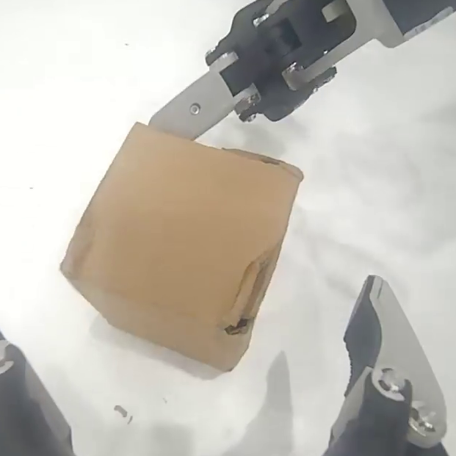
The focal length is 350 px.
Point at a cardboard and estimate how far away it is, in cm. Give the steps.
Location: (175, 247)
Opposite edges: (86, 209), (272, 273)
Size in the image = √((272 - 86)² + (273 - 209)²) = 197 px
Physical size ≈ 8.0 cm
Depth = focal length · physical size / size in the image = 350 · 8.0 / 197 = 14.2 cm
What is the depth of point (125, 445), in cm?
18.3
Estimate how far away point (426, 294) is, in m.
0.22
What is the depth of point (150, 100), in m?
0.29
